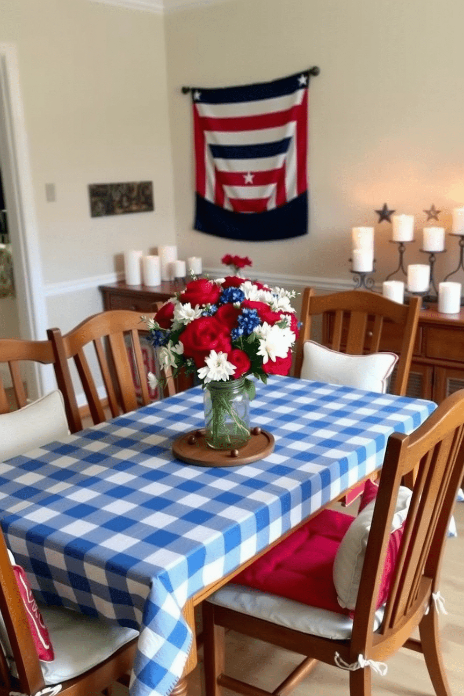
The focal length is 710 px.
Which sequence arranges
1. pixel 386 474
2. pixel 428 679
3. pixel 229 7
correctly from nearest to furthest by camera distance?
pixel 386 474, pixel 428 679, pixel 229 7

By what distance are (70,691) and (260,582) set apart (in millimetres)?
498

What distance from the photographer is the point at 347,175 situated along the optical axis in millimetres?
3908

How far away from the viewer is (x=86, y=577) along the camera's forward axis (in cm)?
144

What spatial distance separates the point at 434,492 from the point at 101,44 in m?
3.61

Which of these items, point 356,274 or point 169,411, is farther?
point 356,274

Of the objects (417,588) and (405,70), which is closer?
(417,588)

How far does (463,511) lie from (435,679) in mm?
1271

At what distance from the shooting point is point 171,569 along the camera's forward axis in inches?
53.7

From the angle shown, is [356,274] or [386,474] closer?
[386,474]

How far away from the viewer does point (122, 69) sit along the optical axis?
4336mm

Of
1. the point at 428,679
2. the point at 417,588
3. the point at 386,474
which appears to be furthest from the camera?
the point at 428,679

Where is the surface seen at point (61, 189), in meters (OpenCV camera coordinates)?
(-0.98, -0.91, 4.11)

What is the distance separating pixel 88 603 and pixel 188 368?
60 centimetres

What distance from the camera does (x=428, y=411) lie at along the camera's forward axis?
2.20m

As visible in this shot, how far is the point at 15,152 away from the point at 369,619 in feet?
10.5

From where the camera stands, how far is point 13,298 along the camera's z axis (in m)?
4.84

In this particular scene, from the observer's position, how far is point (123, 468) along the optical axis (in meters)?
1.82

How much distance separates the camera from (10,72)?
374 cm

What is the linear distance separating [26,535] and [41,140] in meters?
2.95

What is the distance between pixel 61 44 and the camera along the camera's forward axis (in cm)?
397

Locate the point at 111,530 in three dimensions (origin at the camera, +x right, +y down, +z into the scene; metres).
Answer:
(-0.25, 0.38, 1.50)

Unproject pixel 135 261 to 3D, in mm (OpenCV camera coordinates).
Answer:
(-596, -532, 4402)
